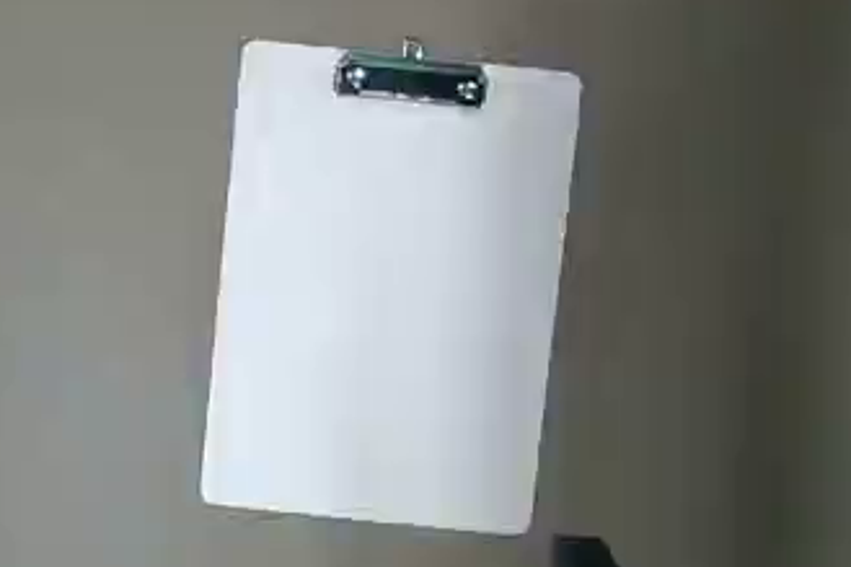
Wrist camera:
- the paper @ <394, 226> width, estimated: 8.7 in
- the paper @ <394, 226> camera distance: 26.2 in
